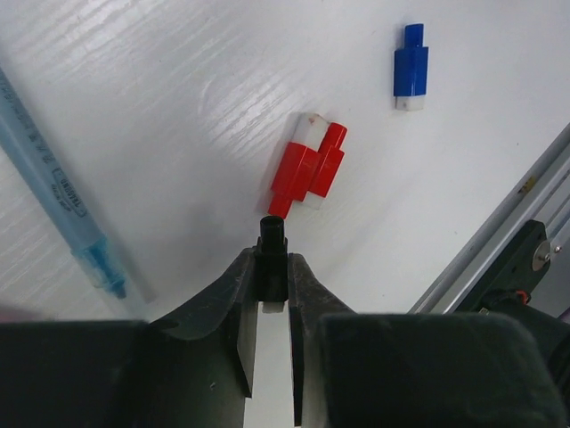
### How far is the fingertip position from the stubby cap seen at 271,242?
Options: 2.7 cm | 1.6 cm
1.6 cm

